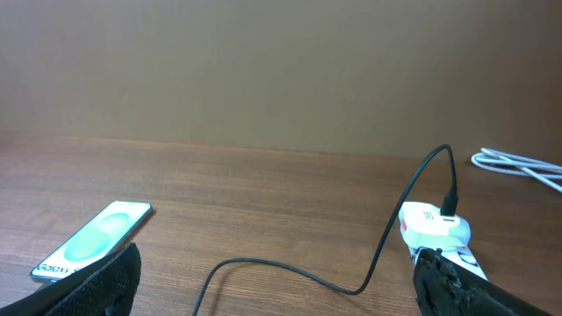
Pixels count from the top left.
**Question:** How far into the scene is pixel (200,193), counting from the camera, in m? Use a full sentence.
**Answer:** The camera is separated from pixel (200,193) by 0.478m.

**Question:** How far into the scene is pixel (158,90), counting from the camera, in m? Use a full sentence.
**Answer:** The camera is separated from pixel (158,90) by 0.633m.

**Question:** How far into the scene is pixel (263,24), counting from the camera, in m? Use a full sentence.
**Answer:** The camera is separated from pixel (263,24) by 0.544m.

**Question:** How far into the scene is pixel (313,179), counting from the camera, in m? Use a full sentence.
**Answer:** The camera is separated from pixel (313,179) by 0.526m.

